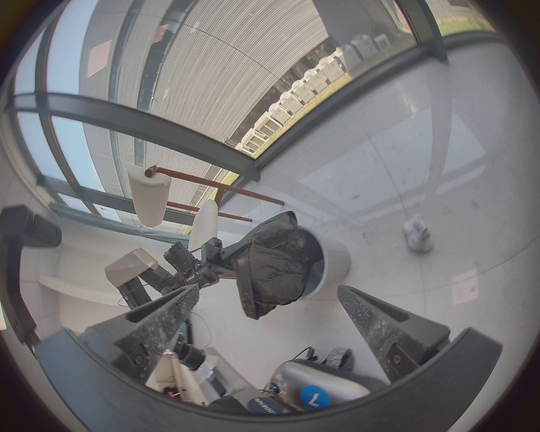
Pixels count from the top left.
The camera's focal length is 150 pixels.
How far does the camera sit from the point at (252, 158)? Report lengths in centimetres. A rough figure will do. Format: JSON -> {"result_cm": 114}
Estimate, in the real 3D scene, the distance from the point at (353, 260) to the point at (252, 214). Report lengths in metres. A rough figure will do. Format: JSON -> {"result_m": 0.75}
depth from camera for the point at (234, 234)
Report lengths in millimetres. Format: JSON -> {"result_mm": 1237}
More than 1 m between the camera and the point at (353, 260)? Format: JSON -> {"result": false}
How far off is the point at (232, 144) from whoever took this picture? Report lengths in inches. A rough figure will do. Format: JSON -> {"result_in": 38}
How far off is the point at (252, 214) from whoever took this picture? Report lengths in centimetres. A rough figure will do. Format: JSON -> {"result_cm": 107}
